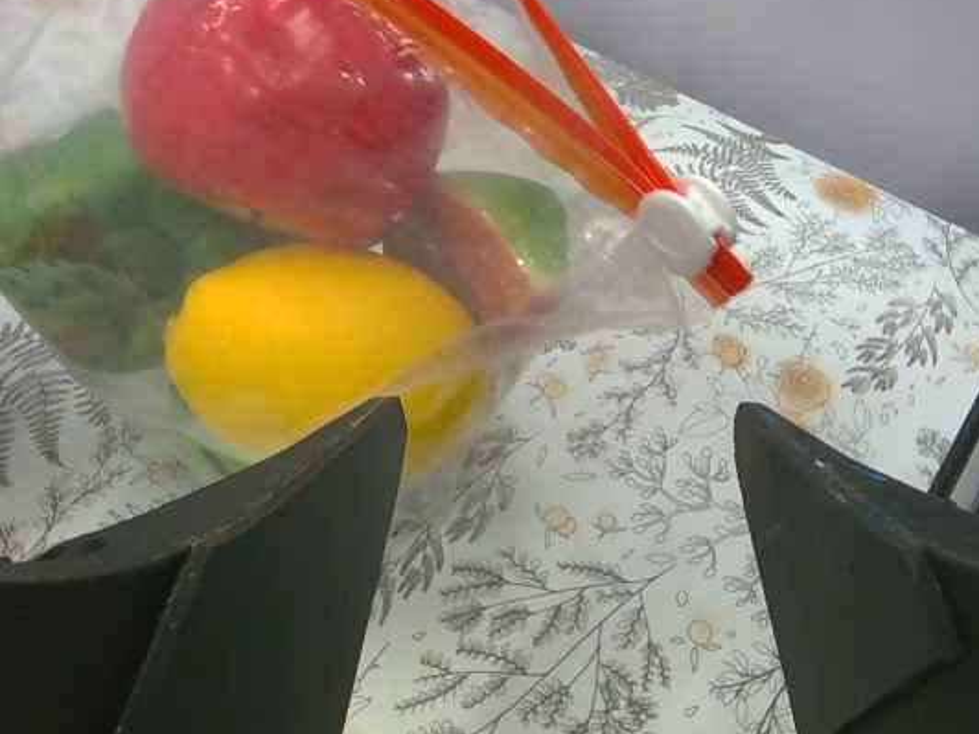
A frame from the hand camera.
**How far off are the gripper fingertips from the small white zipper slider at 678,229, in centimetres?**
Around 4.6 cm.

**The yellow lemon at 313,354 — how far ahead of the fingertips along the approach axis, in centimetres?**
Around 3.2 cm.

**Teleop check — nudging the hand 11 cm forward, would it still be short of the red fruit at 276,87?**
No.

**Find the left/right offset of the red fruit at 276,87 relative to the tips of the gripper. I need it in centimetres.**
Left 7.2 cm.

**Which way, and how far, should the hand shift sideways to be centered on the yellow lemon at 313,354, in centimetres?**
Left 6.6 cm.

